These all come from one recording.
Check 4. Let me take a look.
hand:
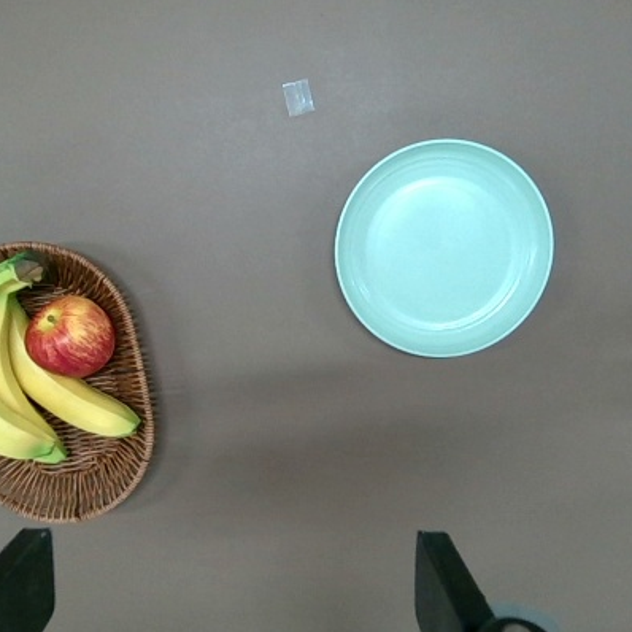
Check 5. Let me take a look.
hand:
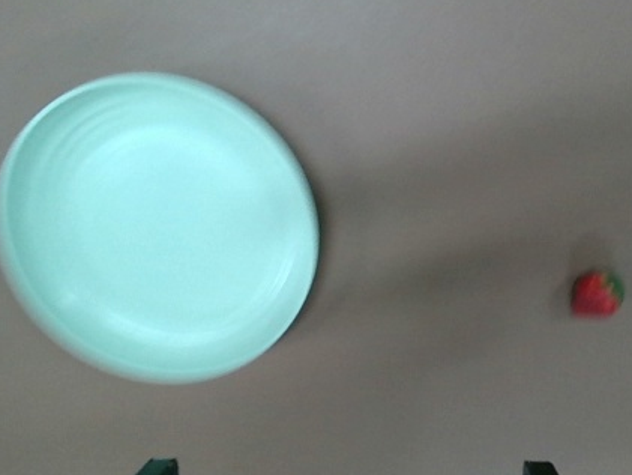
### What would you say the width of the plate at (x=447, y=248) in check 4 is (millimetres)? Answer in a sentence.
To fit around the plate at (x=447, y=248) in check 4, the fingers should spread 197 millimetres.

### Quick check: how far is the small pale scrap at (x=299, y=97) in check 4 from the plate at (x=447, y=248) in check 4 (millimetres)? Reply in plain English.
Straight-line distance, the small pale scrap at (x=299, y=97) in check 4 to the plate at (x=447, y=248) in check 4: 196 millimetres.

